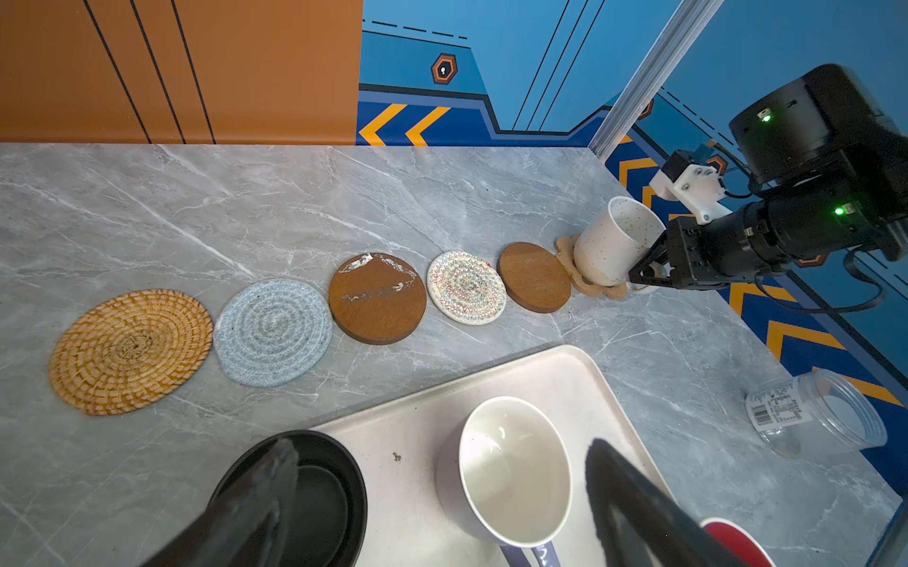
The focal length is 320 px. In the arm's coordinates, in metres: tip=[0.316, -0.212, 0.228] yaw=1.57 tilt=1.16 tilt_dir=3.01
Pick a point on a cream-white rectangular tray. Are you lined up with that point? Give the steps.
Cream-white rectangular tray: at (392, 435)
Spot straight below the gripper: (364, 518)
Offset right in the picture ≈ 0.018 m
Offset up in the picture ≈ 0.058 m
Picture right, in the arm's axes = (cos(yaw), sin(yaw)) = (cos(1.57), sin(1.57)) = (0.001, 1.000)
Picture up, in the arm's axes = (-sin(yaw), cos(yaw)) = (-1.000, 0.001)
Move = offset right · picture right + offset up · picture up = 0.018 · (0.001, 1.000) + 0.058 · (-1.000, 0.001) = (-0.058, 0.018) m
Goal = tip + move = (0.316, -0.212) + (-0.058, 0.018) = (0.258, -0.194) m
Length of the move = √((-0.058)² + 0.018²) = 0.061 m
Lined up (within 0.02 m)? 0.061 ≥ 0.02, so no
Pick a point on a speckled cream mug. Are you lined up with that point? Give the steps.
Speckled cream mug: at (629, 239)
Spot straight below the gripper: (364, 518)
Offset right in the picture ≈ 0.280 m
Offset up in the picture ≈ 0.262 m
Picture right, in the arm's axes = (cos(yaw), sin(yaw)) = (cos(1.57), sin(1.57)) = (0.001, 1.000)
Picture up, in the arm's axes = (-sin(yaw), cos(yaw)) = (-1.000, 0.001)
Move = offset right · picture right + offset up · picture up = 0.280 · (0.001, 1.000) + 0.262 · (-1.000, 0.001) = (-0.262, 0.280) m
Goal = tip + move = (0.316, -0.212) + (-0.262, 0.280) = (0.054, 0.068) m
Length of the move = √((-0.262)² + 0.280²) = 0.383 m
Lined up (within 0.02 m)? 0.383 ≥ 0.02, so no
